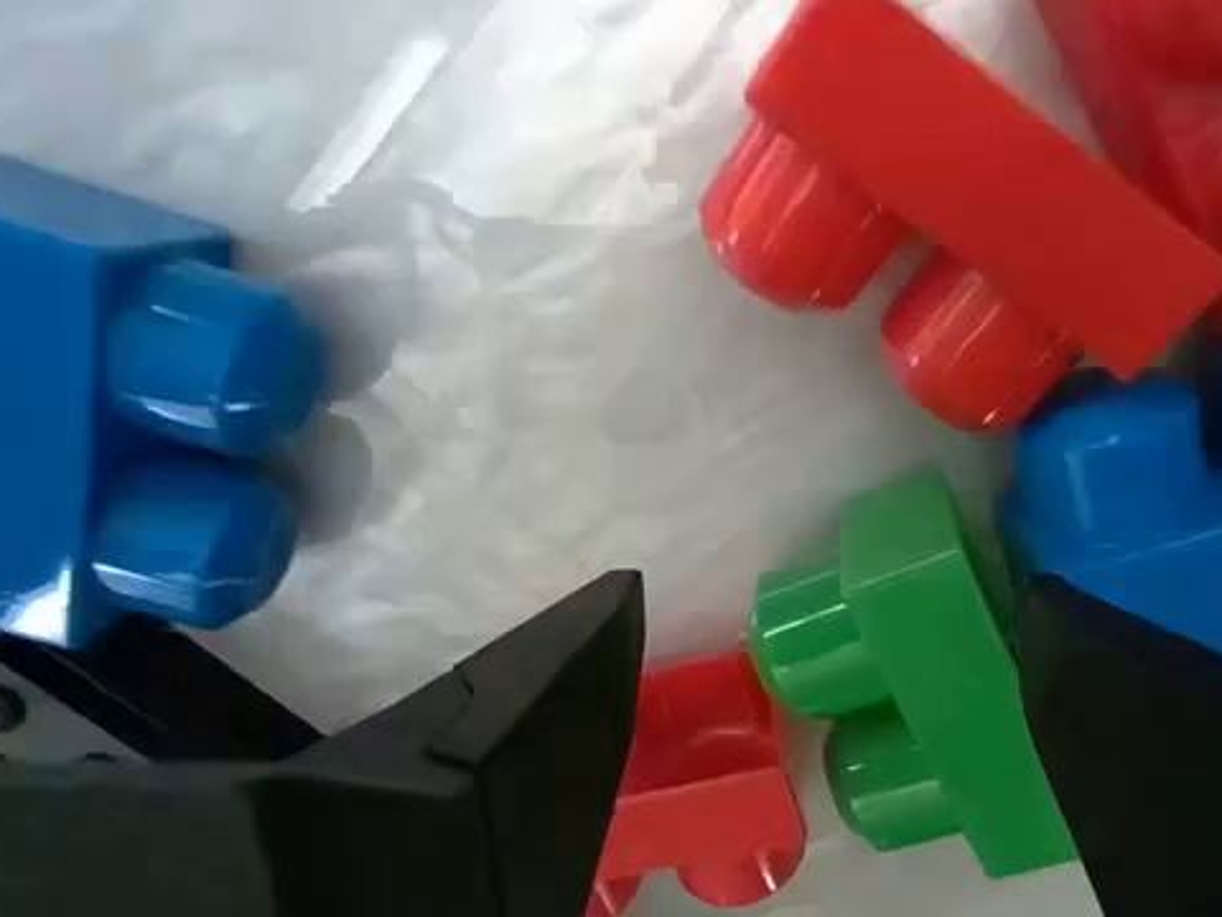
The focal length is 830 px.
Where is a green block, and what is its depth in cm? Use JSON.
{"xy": [879, 648], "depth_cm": 13.5}
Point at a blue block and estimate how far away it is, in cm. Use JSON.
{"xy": [115, 370], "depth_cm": 12.1}
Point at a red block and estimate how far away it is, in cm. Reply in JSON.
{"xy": [709, 816], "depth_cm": 14.7}
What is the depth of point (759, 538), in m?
0.161
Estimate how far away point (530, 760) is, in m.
0.069
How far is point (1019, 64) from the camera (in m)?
0.133
